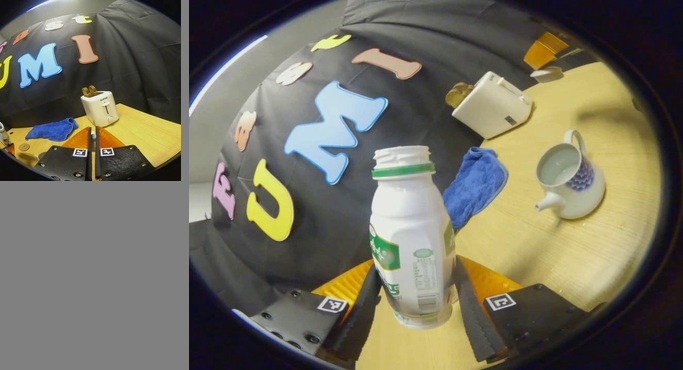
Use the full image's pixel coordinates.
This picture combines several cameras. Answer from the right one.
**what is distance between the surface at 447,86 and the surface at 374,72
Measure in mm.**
roughly 310 mm

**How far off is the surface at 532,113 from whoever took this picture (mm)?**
381 mm, roughly.

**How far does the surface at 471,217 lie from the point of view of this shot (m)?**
The surface at 471,217 sits about 0.374 m away.

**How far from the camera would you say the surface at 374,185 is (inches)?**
Roughly 20.2 in.

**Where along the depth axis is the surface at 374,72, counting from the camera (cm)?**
Maybe 48.8 cm.

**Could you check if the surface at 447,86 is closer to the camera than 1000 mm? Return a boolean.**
true

